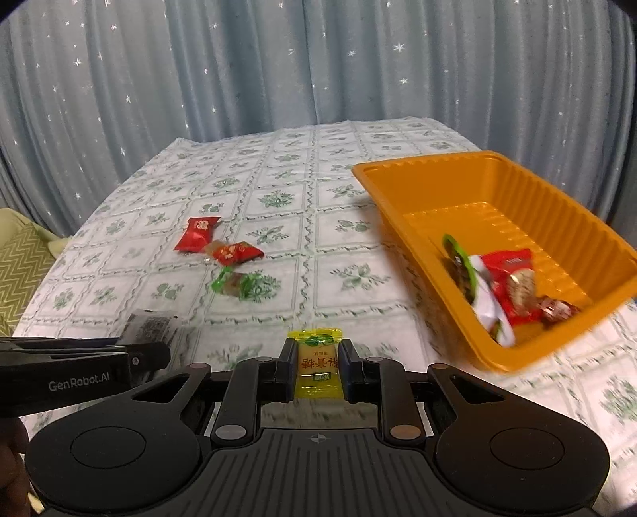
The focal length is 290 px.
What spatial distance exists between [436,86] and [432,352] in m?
0.83

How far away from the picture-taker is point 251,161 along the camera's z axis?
563 mm

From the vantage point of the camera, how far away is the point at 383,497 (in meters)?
0.04

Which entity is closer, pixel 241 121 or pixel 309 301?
pixel 309 301

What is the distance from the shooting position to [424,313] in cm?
23.2

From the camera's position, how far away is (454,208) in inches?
13.68

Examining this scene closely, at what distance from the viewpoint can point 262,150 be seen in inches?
24.14

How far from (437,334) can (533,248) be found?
17.7 centimetres

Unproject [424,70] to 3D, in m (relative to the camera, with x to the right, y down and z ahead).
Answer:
(0.299, -0.570, 0.646)

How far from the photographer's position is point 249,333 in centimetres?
24.2

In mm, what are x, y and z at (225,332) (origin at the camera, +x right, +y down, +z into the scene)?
(-79, 49, 245)

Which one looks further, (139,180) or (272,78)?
(272,78)

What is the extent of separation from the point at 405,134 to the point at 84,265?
0.68 meters

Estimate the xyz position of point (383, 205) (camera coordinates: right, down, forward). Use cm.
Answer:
(5.7, -6.0, 24.5)

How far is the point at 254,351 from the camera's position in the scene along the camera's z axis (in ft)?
0.74

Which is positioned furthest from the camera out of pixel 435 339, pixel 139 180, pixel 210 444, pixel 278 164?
pixel 139 180

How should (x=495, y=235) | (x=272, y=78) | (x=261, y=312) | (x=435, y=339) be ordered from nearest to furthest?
(x=435, y=339) < (x=261, y=312) < (x=495, y=235) < (x=272, y=78)

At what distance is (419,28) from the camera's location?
556mm

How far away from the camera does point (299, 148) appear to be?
22.81 inches

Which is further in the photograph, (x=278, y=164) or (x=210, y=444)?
(x=278, y=164)

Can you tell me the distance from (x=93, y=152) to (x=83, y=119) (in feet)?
0.46

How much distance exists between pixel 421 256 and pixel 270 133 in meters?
0.69

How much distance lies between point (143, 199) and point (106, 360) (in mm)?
501
